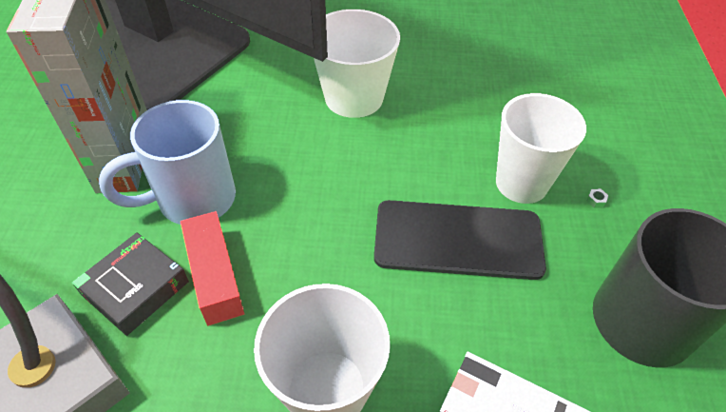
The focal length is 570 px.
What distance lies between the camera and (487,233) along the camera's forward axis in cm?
50.8

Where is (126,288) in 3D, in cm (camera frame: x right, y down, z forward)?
(-18.5, 6.5, 45.4)

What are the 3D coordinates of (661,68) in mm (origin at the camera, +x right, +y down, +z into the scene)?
(354, -163, 670)

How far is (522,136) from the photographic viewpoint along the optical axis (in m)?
0.543

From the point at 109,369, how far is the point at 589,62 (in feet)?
1.948

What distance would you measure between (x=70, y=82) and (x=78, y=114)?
33 mm

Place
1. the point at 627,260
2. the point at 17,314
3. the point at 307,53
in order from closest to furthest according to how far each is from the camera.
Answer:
the point at 17,314
the point at 627,260
the point at 307,53

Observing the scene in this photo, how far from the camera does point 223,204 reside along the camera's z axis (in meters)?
0.520

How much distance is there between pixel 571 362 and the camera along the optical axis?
0.443m

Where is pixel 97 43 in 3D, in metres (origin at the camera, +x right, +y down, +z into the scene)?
(-0.213, -0.130, 0.464)

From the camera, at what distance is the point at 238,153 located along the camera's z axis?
0.575m

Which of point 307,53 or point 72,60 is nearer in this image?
point 72,60

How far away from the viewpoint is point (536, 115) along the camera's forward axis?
0.526 metres

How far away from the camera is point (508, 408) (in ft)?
1.258

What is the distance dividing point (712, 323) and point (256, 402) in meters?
0.323

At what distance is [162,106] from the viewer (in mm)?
490

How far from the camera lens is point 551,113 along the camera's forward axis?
1.703 ft

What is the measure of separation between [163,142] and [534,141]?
343 millimetres

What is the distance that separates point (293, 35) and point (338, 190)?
0.147 metres

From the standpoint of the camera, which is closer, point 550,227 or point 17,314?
point 17,314

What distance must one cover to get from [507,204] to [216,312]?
0.919ft

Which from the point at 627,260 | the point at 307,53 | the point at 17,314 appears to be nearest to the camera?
the point at 17,314

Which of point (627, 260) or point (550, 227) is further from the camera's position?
point (550, 227)
